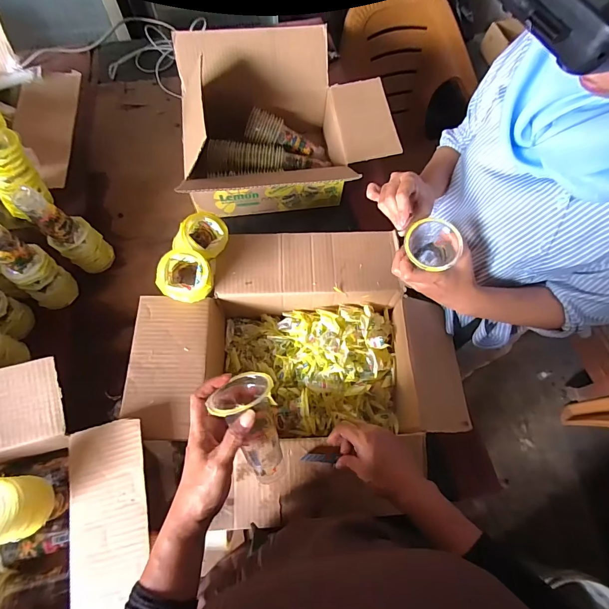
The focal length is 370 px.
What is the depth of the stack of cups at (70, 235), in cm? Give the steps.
Opposite edges: (16, 192), (110, 267)
Physical span ≈ 23.7 cm
Span in the image = √((110 − 16)² + (267 − 192)²) = 120 px
Distance from the camera = focal length × physical span / span in the image = 370 × 23.7 / 120 = 73.1 cm
